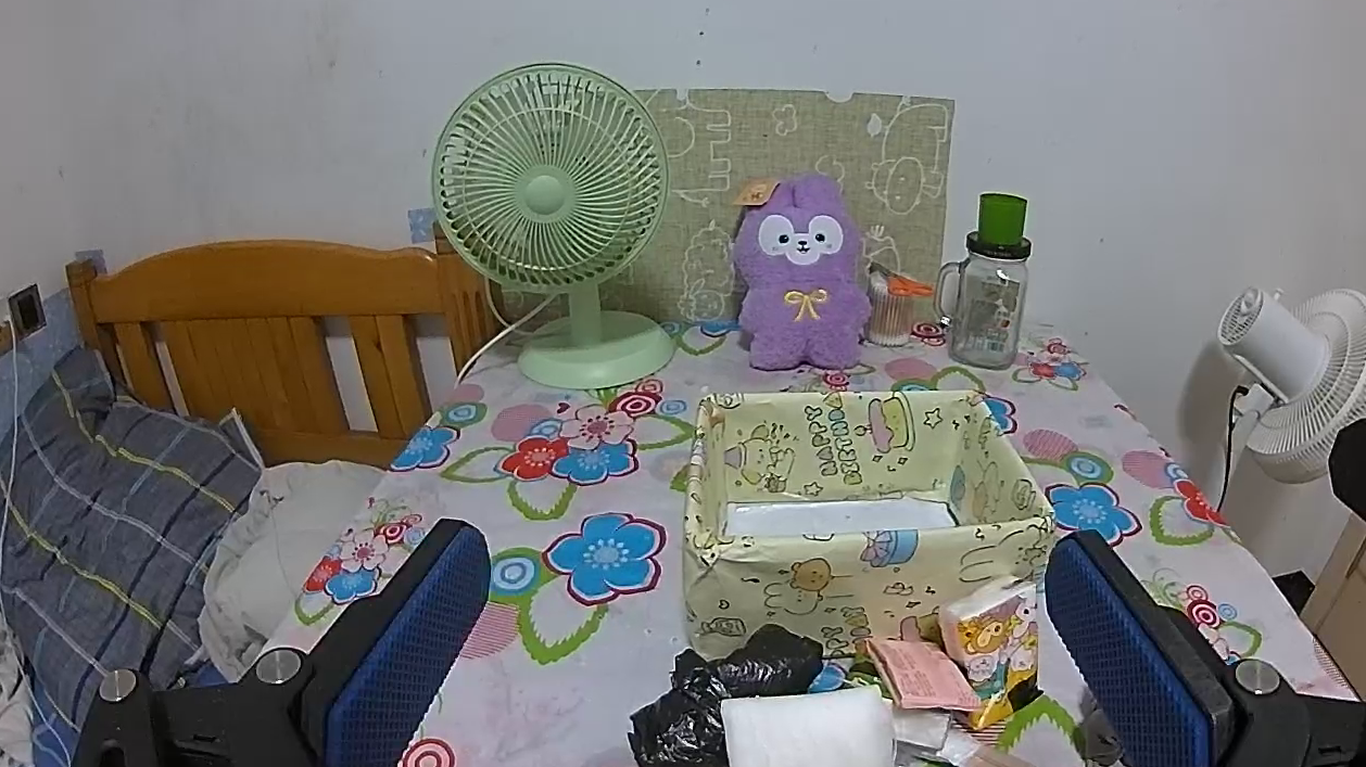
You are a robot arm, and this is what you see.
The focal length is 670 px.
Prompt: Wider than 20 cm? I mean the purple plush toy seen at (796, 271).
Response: No.

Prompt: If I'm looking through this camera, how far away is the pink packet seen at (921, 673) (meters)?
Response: About 0.284 m.

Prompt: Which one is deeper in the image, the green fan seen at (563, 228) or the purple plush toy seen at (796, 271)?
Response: The purple plush toy.

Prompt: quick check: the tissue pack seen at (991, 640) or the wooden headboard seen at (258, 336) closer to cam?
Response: The tissue pack.

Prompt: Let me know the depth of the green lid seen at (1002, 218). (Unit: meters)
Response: About 0.652 m.

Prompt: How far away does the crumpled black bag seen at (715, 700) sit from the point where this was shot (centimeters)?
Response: About 27.4 cm.

